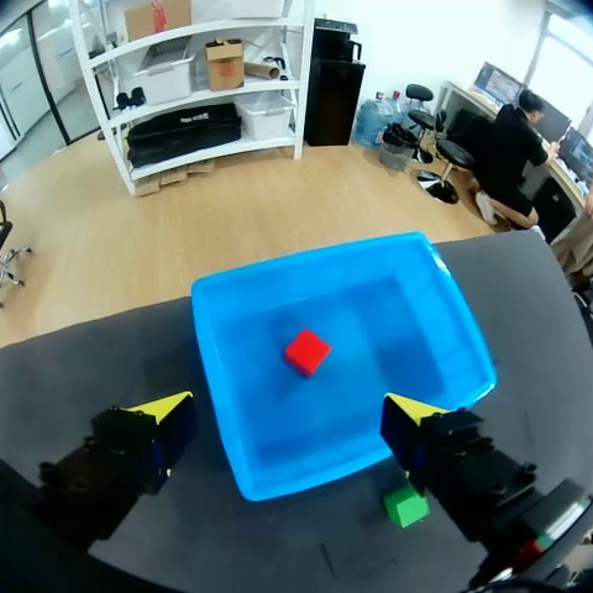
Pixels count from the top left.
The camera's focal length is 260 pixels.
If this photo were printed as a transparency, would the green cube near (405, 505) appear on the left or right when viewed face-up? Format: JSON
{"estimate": "right"}
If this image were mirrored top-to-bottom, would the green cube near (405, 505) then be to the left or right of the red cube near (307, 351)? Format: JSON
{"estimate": "right"}
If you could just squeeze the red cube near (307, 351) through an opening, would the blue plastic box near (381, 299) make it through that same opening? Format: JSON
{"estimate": "no"}
